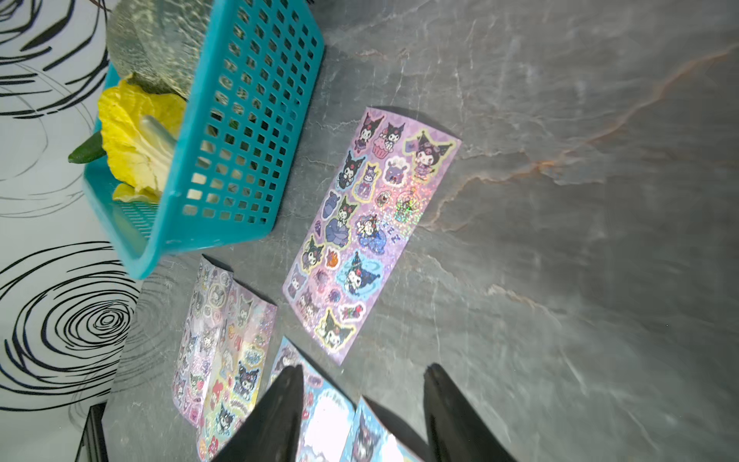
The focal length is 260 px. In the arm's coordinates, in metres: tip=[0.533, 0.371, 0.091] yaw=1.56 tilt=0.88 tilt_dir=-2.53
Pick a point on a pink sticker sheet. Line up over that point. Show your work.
Pink sticker sheet: at (391, 170)
Going straight down, the gripper lands at: (435, 344)
Error right in the image ≈ -0.026 m
Error up in the image ≈ 0.109 m
Image right, in the arm's axes = (cos(yaw), sin(yaw)) = (cos(1.56), sin(1.56)) = (0.011, 1.000)
Image up, in the arm's axes = (-sin(yaw), cos(yaw)) = (-1.000, 0.011)
Move = error right * image right + error up * image up = -0.026 * (0.011, 1.000) + 0.109 * (-1.000, 0.011) = (-0.109, -0.025) m
New position = tip + move = (0.533, 0.371) + (-0.109, -0.025) = (0.424, 0.346) m
Distance to move = sqrt((-0.109)^2 + (-0.025)^2) = 0.112 m
Already lined up (within 0.02 m)? 0.112 >= 0.02, so no
